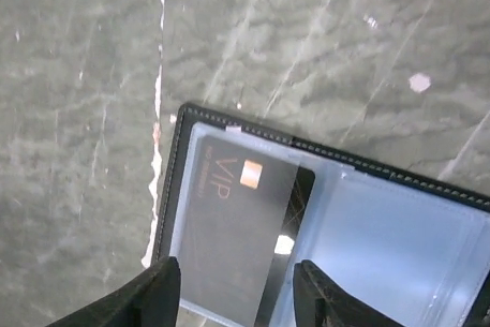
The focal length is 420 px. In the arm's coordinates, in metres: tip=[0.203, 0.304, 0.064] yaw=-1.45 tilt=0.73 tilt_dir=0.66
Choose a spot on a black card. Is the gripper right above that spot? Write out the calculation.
Black card: at (246, 213)
Spot straight below the gripper: (291, 226)
Error right in the image: about -0.023 m
Error up in the image: about 0.003 m
Image right, in the arm's axes = (cos(yaw), sin(yaw)) = (cos(-1.45), sin(-1.45)) = (0.121, -0.993)
Image up, in the arm's axes = (-sin(yaw), cos(yaw)) = (0.993, 0.121)
Move = error right * image right + error up * image up = -0.023 * (0.121, -0.993) + 0.003 * (0.993, 0.121) = (0.000, 0.023) m
Target = tip + move = (0.203, 0.304) + (0.000, 0.023) = (0.203, 0.327) m
Length of the move = sqrt(0.000^2 + 0.023^2) = 0.023 m
Lined up (within 0.02 m)? 0.023 >= 0.02, so no
